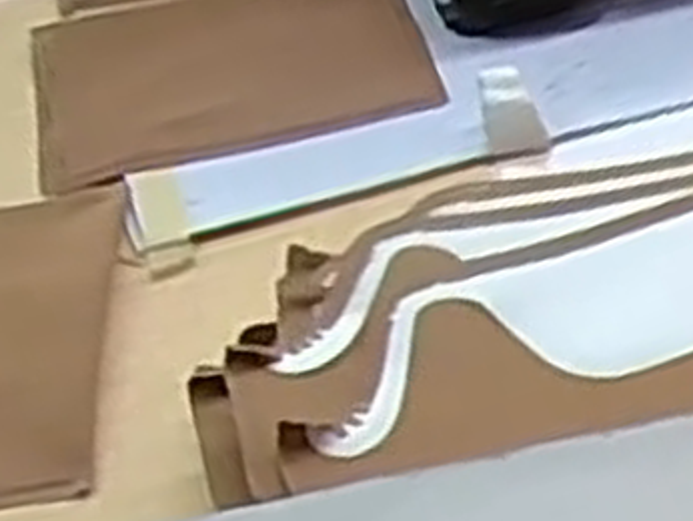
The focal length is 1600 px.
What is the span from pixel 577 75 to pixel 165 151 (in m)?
0.19

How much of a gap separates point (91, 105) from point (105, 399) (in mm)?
214

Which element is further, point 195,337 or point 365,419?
point 195,337

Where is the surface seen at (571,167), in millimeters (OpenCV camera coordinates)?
(93, -39, 659)

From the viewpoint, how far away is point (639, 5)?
2.569ft

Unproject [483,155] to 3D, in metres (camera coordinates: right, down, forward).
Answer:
(0.059, -0.045, 0.692)

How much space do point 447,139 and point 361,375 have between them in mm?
199

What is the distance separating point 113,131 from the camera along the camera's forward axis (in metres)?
0.76

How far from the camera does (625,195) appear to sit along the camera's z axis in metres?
0.61

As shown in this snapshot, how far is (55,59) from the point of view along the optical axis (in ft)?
2.71

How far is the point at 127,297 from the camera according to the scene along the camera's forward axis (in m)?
0.66

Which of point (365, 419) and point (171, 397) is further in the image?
point (171, 397)

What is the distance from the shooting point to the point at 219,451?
54.3cm

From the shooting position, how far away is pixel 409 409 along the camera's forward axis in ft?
1.72

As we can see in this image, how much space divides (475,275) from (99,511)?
0.503ft

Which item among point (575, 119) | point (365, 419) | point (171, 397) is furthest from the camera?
point (575, 119)

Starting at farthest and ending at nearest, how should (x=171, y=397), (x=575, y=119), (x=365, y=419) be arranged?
1. (x=575, y=119)
2. (x=171, y=397)
3. (x=365, y=419)

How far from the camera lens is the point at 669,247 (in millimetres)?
587

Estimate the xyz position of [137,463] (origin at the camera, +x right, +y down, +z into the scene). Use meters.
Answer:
(-0.073, 0.072, 0.577)

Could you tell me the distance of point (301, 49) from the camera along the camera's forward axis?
80.1 centimetres

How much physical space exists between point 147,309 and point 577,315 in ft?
0.59

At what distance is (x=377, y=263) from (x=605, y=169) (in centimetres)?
12.3

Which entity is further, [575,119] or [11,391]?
[575,119]
